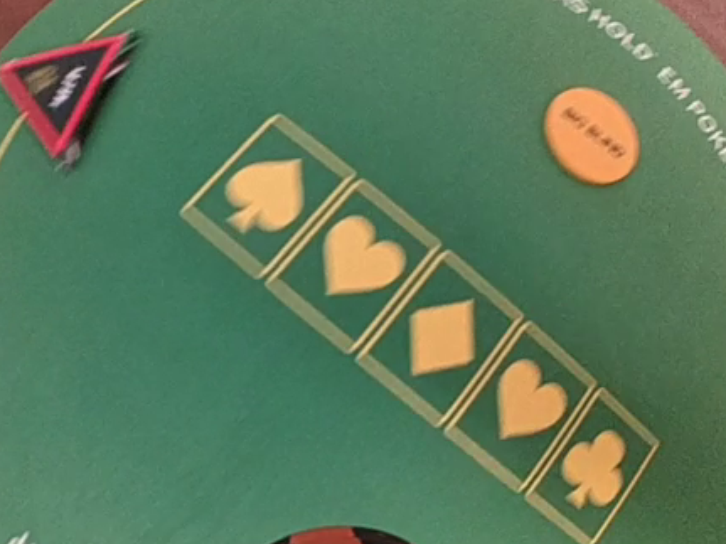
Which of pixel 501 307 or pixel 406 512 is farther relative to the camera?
pixel 501 307

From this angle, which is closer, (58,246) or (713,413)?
(58,246)

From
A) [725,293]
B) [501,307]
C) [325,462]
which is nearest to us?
[325,462]

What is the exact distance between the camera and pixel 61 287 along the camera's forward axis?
0.206 metres

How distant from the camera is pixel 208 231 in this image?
0.219 m

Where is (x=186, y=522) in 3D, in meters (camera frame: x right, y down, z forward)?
(-0.067, 0.095, 0.195)

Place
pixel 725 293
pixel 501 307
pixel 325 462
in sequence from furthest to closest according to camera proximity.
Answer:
1. pixel 725 293
2. pixel 501 307
3. pixel 325 462

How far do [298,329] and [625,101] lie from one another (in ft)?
0.651

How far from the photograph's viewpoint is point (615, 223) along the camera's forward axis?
0.812ft

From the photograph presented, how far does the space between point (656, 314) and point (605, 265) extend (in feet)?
0.114

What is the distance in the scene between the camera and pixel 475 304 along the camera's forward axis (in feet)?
0.752

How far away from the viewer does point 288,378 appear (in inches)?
8.37

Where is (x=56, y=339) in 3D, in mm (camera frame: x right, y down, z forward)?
(-121, 26, 202)

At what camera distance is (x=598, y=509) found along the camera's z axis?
8.64 inches

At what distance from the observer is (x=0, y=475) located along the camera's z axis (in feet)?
0.613

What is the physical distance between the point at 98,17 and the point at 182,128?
79 millimetres

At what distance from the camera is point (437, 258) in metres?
0.231

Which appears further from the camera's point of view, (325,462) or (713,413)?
(713,413)

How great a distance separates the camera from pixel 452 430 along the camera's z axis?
21.7 cm

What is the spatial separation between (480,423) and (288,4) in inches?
8.04

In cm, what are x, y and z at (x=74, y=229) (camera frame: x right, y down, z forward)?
(-11.7, -1.8, 21.2)

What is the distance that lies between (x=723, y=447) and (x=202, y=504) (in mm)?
242

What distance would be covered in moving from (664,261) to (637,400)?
67 millimetres
